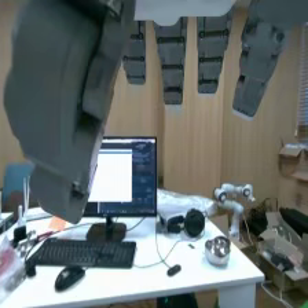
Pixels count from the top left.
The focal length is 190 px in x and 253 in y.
the open cardboard box located at column 289, row 281 → the shiny metal vessel located at column 217, row 252 length (inches) = 59.4
the shiny metal vessel located at column 217, row 252 est. width (inches) = 4.1
depth reading for the open cardboard box located at column 289, row 281 (inches) = 69.9
true distance the keyboard located at column 84, row 253 to the dark holder located at column 19, row 234 (inches) = 15.1
